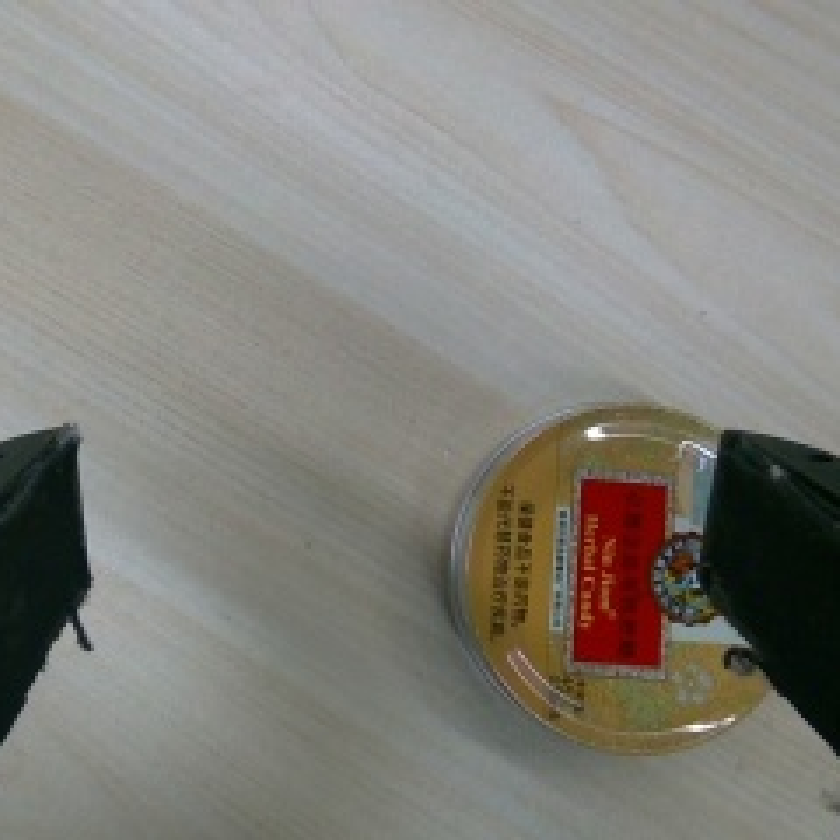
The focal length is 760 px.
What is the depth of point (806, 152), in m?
0.186
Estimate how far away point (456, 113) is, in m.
0.183
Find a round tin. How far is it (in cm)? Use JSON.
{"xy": [600, 638], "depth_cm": 14.7}
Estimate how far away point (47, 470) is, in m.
0.085
